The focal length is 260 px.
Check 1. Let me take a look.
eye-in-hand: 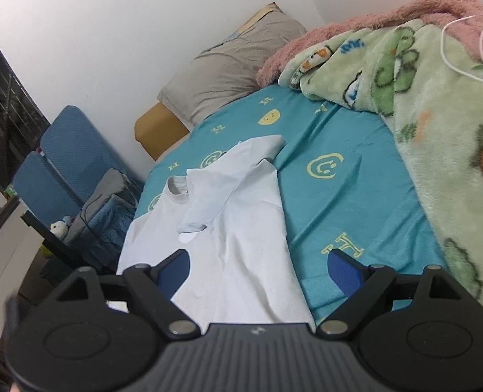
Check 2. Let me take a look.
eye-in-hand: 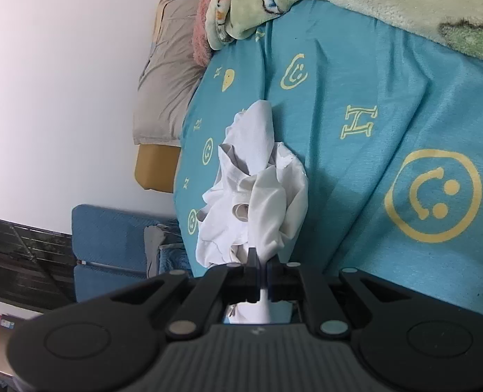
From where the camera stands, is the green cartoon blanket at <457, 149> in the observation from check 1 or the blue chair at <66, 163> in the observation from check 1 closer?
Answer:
the green cartoon blanket
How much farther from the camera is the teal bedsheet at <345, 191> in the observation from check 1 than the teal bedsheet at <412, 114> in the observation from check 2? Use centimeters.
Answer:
19.1 centimeters
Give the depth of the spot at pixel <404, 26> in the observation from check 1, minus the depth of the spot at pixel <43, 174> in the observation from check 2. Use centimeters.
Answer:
-75.0 centimeters
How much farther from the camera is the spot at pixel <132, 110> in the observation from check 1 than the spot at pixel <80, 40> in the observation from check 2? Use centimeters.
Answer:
31.0 centimeters
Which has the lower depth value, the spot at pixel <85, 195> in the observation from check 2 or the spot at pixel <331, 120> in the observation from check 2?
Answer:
the spot at pixel <331, 120> in the observation from check 2
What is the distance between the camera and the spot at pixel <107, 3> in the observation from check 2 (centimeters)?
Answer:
83.9 centimeters
